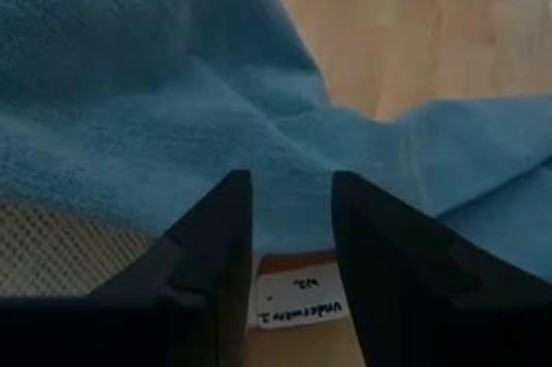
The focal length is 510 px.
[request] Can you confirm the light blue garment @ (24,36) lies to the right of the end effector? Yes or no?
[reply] No.
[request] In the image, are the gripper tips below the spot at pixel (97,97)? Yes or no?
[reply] Yes.
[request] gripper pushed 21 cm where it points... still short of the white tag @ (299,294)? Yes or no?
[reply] No.
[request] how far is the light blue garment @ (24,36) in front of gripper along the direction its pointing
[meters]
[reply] 0.038 m.
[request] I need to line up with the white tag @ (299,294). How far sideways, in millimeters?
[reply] Right: 16 mm.
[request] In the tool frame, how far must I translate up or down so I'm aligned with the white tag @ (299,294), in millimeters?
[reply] Down: 140 mm.
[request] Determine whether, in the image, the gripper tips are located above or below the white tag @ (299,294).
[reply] Above.
